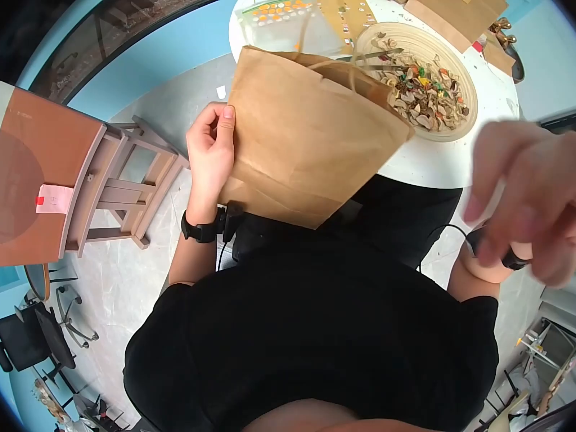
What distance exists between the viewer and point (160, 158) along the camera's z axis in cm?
87.7

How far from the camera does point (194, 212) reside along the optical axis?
11.67 inches

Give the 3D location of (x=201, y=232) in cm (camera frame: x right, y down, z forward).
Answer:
(-13.2, 2.5, 31.8)

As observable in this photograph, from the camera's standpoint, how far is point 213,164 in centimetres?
25.7

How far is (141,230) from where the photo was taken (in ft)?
3.198

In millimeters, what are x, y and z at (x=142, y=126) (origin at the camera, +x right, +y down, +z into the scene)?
(-854, -524, 1014)

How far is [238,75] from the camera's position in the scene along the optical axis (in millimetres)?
209

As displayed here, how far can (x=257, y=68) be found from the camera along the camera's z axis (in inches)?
7.77

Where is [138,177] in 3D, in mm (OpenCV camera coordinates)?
(-957, -250, 1160)

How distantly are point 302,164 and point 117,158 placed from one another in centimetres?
119.6

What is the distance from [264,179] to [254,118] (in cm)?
9.3

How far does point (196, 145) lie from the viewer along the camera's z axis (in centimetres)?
25.0

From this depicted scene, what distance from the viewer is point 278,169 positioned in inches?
11.49

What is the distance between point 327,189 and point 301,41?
0.333m

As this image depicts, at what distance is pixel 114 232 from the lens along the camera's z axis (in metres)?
0.943
